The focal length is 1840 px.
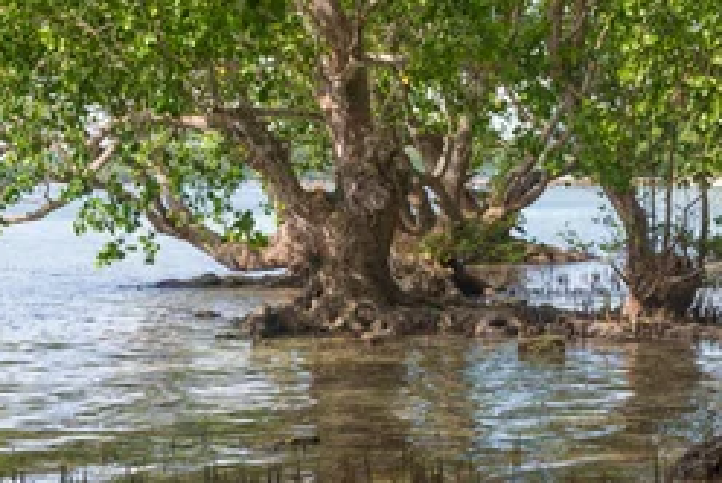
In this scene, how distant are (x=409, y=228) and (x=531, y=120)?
9863 mm

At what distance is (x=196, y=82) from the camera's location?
2821cm

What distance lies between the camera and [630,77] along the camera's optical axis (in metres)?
24.9

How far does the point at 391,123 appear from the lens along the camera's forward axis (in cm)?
3137

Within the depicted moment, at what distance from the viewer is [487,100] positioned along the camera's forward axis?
2770cm

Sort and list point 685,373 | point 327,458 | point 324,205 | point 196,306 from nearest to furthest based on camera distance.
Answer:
1. point 327,458
2. point 685,373
3. point 324,205
4. point 196,306

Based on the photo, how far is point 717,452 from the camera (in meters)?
15.2

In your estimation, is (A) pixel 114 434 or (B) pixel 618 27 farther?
(B) pixel 618 27

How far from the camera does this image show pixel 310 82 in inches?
1233

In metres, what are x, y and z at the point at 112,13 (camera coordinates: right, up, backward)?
(-3.29, 3.03, -24.39)

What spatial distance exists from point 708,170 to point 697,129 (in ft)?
2.34

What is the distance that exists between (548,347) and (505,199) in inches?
210

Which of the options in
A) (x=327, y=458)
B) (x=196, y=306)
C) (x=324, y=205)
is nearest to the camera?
(x=327, y=458)

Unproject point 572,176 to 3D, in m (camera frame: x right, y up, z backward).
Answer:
(3.19, 0.99, -27.62)

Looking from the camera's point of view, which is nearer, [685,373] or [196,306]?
[685,373]

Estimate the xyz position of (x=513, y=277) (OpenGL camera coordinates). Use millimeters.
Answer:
(3796, -903, -45536)

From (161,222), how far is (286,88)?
3516 millimetres

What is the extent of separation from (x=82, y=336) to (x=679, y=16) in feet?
43.7

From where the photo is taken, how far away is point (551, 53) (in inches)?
1026

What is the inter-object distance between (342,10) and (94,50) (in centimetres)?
458

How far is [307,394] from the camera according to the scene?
893 inches

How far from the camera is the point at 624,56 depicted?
25981 millimetres
